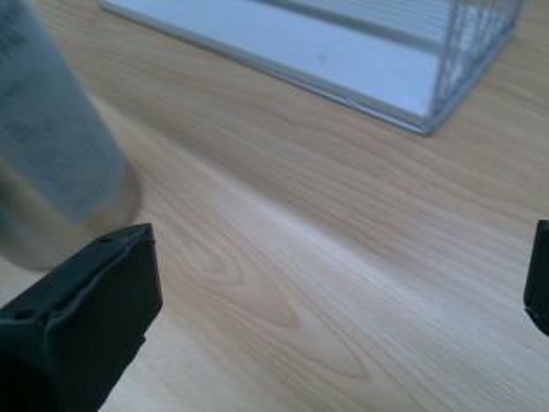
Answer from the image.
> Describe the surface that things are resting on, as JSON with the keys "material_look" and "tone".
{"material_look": "wood grain", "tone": "light"}
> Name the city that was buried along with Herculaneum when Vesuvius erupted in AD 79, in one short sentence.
The city was Pompeii.
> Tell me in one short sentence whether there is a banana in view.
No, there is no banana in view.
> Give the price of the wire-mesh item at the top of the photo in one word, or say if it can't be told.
Unknown
> What distance separates point <541, 72> from the camera in inches?
Roughly 10.5 inches.
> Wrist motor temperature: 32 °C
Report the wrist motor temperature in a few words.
It reads 32 °C.
